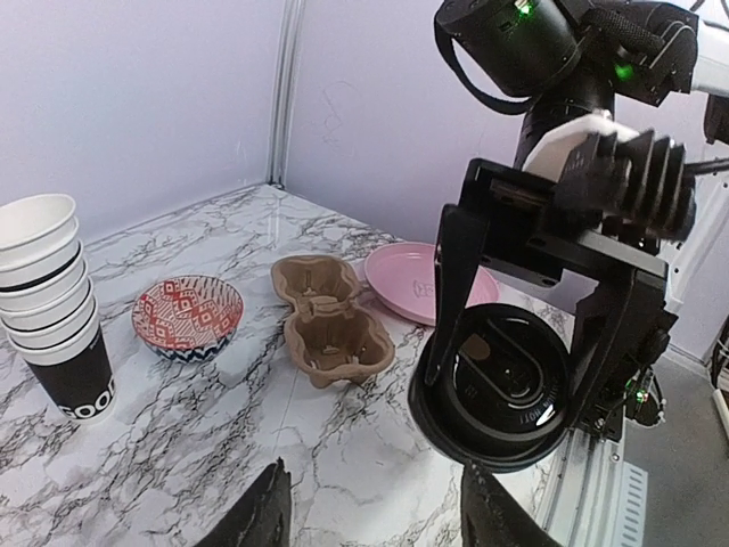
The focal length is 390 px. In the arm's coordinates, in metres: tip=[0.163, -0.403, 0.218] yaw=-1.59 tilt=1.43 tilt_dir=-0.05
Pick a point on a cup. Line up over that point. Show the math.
Cup: pixel (72, 369)
Going straight down, the gripper lands: below the image
Offset right in the image: about -0.219 m
Offset up in the image: about 0.113 m
Image right, in the arm's axes = (cos(yaw), sin(yaw)) = (cos(-1.59), sin(-1.59)) = (-0.019, -1.000)
Image up, in the arm's axes = (-sin(yaw), cos(yaw)) = (1.000, -0.019)
Move = offset right * image right + offset up * image up = -0.219 * (-0.019, -1.000) + 0.113 * (1.000, -0.019) = (0.117, 0.217) m
Goal = tip + move = (0.163, -0.403) + (0.117, 0.217) = (0.280, -0.186) m
Distance to move = sqrt(0.117^2 + 0.217^2) = 0.247 m
Lined up to begin with (within 0.02 m)? 0.247 >= 0.02, so no
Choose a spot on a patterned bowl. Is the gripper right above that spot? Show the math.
Patterned bowl: pixel (186, 318)
Going straight down, the gripper lands: below the image
Offset right in the image: about -0.181 m
Offset up in the image: about 0.268 m
Image right, in the arm's axes = (cos(yaw), sin(yaw)) = (cos(-1.59), sin(-1.59)) = (-0.019, -1.000)
Image up, in the arm's axes = (-sin(yaw), cos(yaw)) = (1.000, -0.019)
Move = offset right * image right + offset up * image up = -0.181 * (-0.019, -1.000) + 0.268 * (1.000, -0.019) = (0.271, 0.176) m
Goal = tip + move = (0.163, -0.403) + (0.271, 0.176) = (0.434, -0.227) m
Distance to move = sqrt(0.271^2 + 0.176^2) = 0.323 m
Lined up (within 0.02 m)? 0.323 >= 0.02, so no
